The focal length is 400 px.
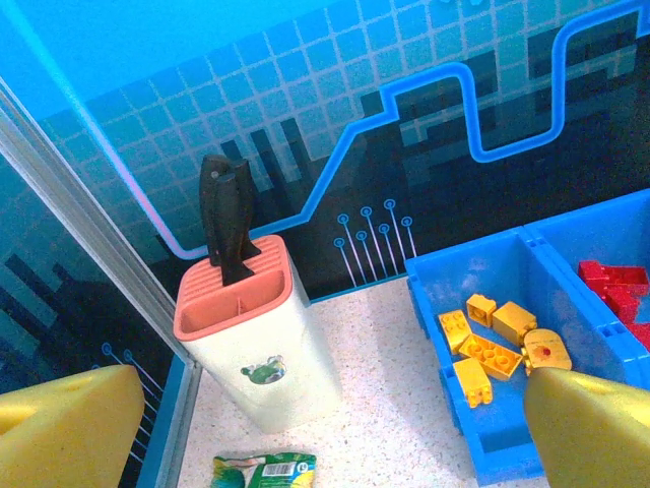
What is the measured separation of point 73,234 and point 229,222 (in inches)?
11.12

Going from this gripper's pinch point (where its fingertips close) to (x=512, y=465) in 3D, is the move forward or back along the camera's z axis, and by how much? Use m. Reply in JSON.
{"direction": "forward", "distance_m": 0.250}

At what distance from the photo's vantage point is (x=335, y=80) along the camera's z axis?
1.629ft

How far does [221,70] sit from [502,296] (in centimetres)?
46.3

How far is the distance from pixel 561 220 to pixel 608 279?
3.28 inches

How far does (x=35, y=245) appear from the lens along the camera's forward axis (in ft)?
1.55

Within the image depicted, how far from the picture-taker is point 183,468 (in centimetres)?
50.4

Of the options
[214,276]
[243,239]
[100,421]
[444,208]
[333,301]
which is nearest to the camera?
[100,421]

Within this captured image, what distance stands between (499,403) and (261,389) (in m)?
0.27

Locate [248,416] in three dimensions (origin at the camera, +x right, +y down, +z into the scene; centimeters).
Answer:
(-9.5, 21.3, 48.6)

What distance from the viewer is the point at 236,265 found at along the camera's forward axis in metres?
0.42

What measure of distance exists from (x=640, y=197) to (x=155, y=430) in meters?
0.71

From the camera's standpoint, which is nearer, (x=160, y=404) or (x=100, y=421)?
(x=100, y=421)

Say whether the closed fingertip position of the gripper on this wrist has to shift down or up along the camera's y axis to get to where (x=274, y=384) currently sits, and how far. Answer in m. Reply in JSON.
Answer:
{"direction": "down", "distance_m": 0.124}

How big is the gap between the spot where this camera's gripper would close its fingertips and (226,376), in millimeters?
365

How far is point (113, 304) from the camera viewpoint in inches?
22.71

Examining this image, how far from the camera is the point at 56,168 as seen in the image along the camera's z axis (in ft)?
1.68

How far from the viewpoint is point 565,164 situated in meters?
0.58

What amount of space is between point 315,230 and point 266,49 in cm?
26.3

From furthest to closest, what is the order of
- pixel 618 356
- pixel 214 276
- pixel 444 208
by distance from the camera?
pixel 444 208 → pixel 214 276 → pixel 618 356

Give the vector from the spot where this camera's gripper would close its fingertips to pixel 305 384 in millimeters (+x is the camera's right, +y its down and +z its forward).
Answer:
(-24, 129, 364)

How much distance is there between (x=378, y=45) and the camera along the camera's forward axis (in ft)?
1.56

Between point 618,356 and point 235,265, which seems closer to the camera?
point 618,356

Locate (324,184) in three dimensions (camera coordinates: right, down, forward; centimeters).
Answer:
(-0.1, -8.5, 57.4)

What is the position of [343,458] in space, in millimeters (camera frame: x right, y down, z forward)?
(21, 245, 448)

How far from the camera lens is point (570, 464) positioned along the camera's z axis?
0.252ft
